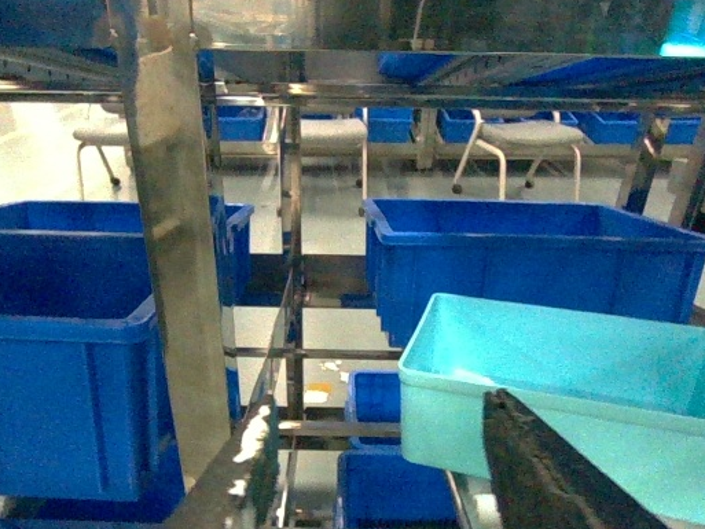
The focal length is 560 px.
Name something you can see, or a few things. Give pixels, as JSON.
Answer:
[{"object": "steel post", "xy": [171, 223]}]

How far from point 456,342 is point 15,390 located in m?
0.498

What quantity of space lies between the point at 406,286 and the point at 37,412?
493mm

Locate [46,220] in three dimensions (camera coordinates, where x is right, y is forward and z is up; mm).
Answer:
(-622, 1106, 90)

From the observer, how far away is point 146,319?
421mm

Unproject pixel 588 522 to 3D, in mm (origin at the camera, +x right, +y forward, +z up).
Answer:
(30, 68, -32)

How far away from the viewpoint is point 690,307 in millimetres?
820

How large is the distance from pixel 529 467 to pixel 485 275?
725mm

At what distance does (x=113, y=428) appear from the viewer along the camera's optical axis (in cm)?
43.9

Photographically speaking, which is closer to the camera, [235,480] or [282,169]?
[235,480]

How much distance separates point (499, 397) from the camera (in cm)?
11.5

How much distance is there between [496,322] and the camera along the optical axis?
697 millimetres

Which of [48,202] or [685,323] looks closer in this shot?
[685,323]

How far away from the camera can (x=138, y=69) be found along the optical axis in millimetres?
253

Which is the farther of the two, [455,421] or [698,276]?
[698,276]

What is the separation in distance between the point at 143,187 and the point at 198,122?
1.79 inches

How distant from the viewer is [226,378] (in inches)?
13.24

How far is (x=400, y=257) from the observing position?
0.776 meters
